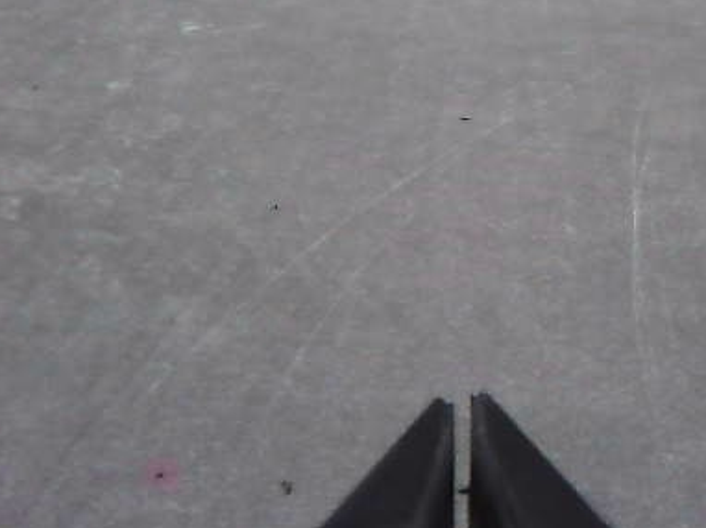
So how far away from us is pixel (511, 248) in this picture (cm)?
35 centimetres
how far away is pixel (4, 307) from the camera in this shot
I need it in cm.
32 centimetres
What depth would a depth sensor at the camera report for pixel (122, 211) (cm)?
37 centimetres
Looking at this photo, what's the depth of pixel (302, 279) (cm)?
33 centimetres
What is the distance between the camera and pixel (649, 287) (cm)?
33 centimetres
